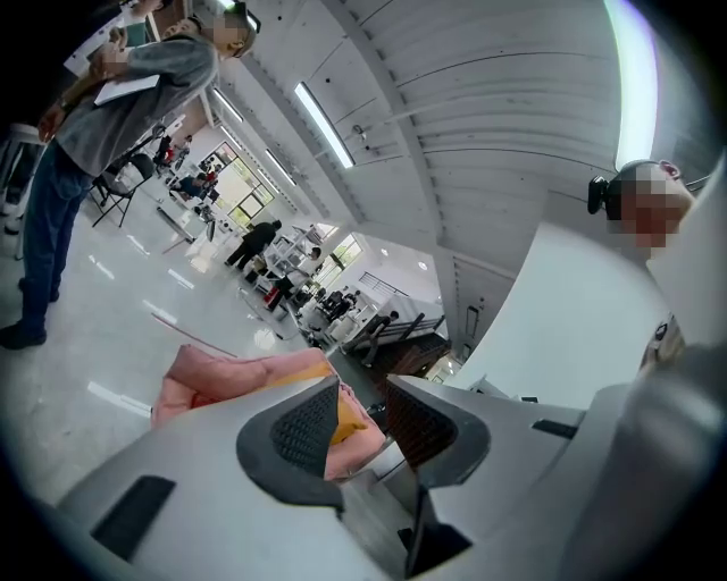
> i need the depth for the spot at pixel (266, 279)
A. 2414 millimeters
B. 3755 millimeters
B. 3755 millimeters
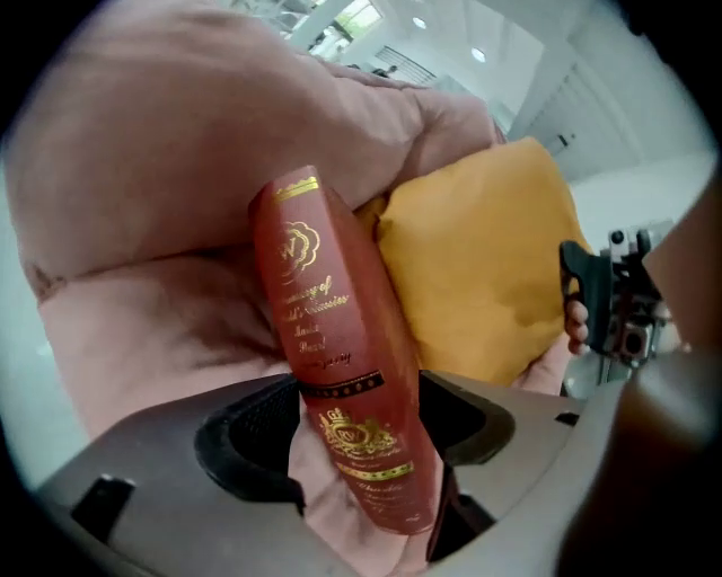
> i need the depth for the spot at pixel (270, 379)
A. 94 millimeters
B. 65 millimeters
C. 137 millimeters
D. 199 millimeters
B. 65 millimeters
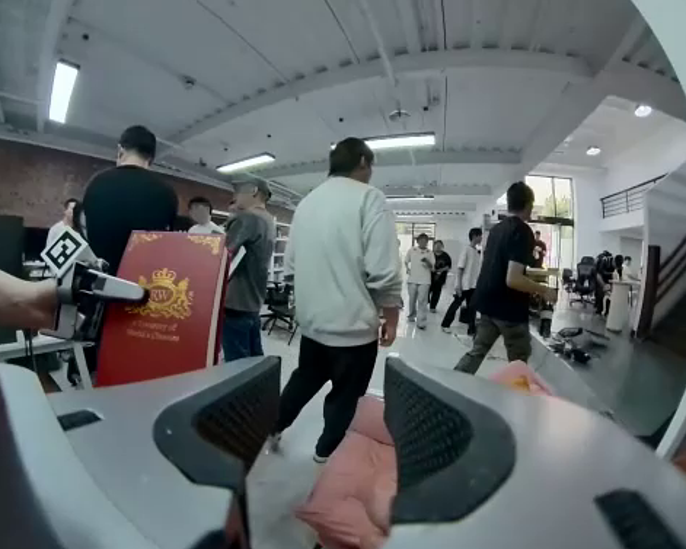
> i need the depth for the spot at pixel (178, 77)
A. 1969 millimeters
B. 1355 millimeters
B. 1355 millimeters
